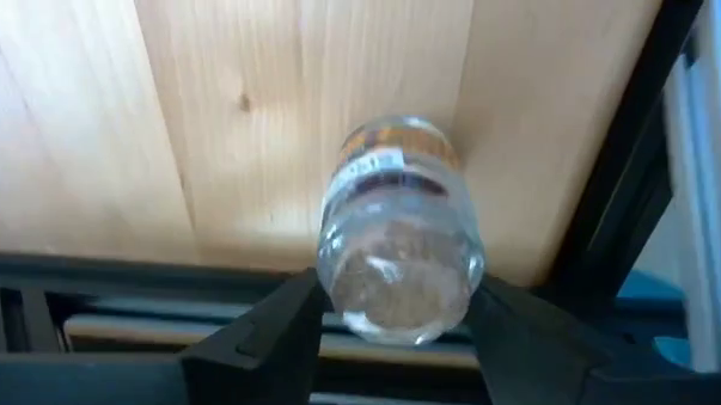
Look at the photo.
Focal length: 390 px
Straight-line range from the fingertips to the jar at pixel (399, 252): 0.038 metres.
